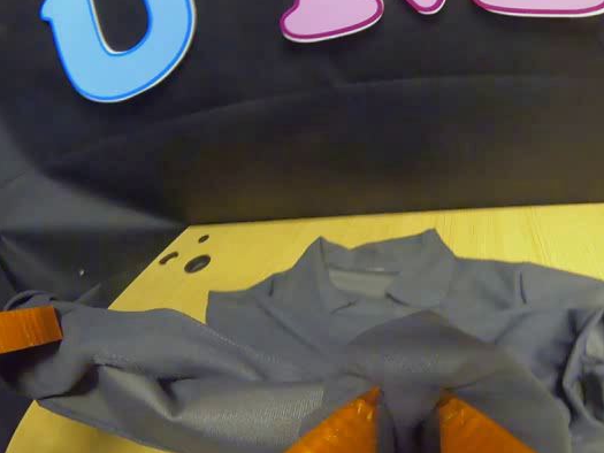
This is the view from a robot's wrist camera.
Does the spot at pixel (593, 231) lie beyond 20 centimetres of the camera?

Yes

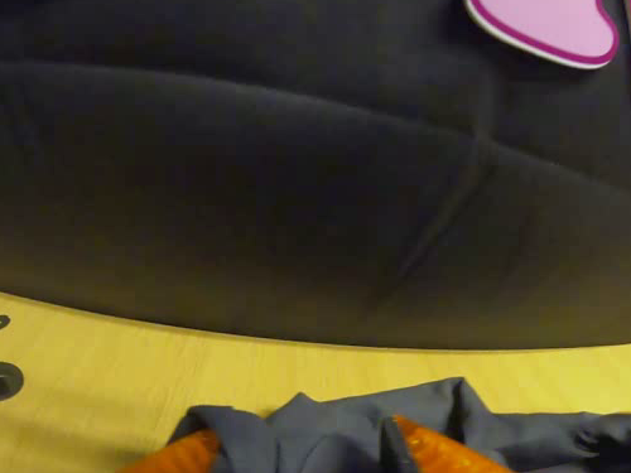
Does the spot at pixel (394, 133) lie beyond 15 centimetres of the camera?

Yes

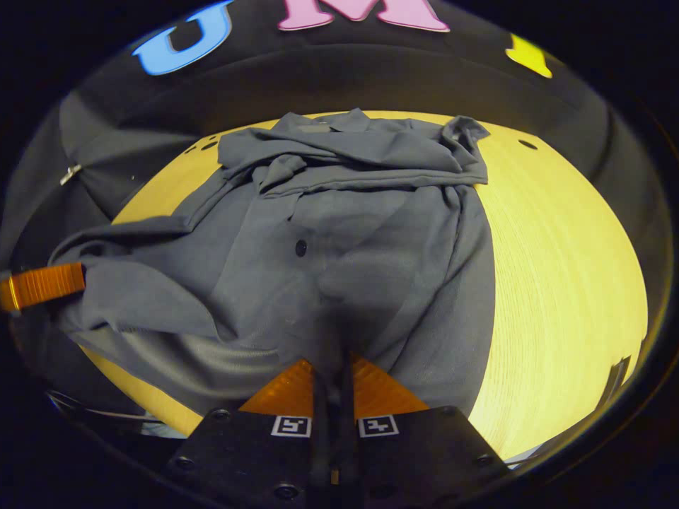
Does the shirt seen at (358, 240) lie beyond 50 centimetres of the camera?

No

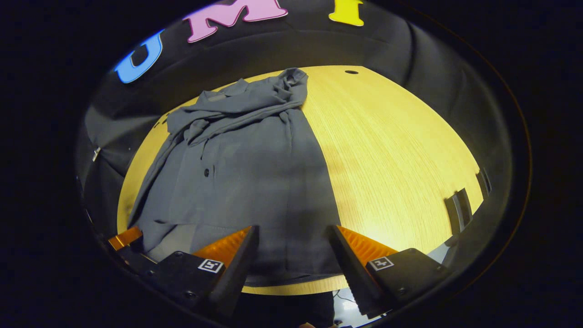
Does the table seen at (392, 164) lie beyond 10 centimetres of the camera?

Yes

